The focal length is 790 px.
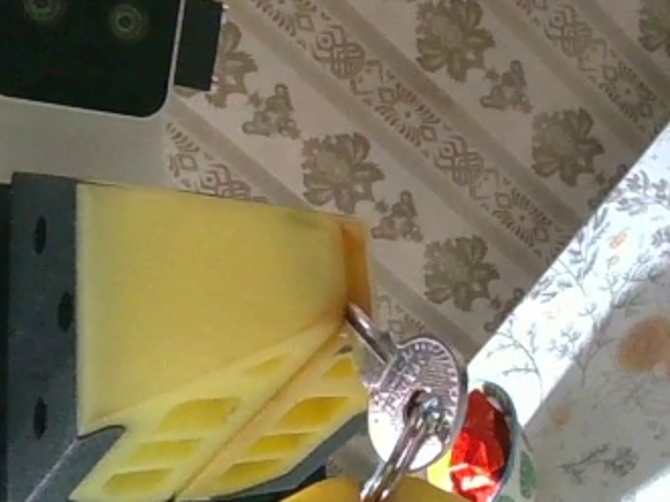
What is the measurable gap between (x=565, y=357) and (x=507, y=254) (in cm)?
18.0

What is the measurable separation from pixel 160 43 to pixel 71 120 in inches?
1.05

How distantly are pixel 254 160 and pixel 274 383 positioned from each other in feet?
1.732

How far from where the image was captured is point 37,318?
12.2 centimetres

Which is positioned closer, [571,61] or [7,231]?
[7,231]

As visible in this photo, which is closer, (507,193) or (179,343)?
(179,343)

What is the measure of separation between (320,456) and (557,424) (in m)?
0.379

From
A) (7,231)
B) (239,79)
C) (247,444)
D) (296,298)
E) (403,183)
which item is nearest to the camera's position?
(296,298)

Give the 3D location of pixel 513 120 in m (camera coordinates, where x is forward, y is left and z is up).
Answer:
(0.657, -0.150, 0.110)

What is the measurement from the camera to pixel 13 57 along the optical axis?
16.6 cm

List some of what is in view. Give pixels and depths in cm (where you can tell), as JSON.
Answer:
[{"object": "ring", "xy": [397, 450]}, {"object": "red bauble", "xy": [482, 444], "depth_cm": 41.8}]

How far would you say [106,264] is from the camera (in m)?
0.106

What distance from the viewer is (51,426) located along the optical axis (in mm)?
112

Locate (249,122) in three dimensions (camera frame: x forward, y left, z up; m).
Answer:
(0.618, 0.066, 0.101)

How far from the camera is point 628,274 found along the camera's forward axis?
1.703 ft

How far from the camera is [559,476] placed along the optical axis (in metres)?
0.454

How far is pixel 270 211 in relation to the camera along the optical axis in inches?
4.13

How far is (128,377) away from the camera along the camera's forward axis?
104 mm
